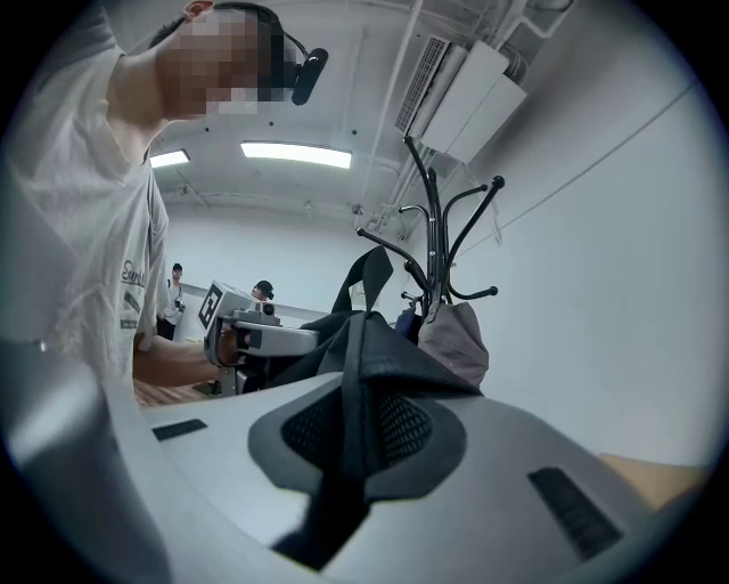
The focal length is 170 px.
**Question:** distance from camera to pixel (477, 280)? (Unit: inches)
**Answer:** The camera is 52.8 in from pixel (477, 280).

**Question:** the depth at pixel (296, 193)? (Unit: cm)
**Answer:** Somewhere near 240.4 cm.

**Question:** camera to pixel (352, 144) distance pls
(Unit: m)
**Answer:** It's roughly 1.698 m from the lens.

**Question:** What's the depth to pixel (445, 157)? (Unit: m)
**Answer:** Close to 1.632 m.

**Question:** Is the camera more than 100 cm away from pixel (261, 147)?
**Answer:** yes

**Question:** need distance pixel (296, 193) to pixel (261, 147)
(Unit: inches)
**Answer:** Estimated: 43.7 in.

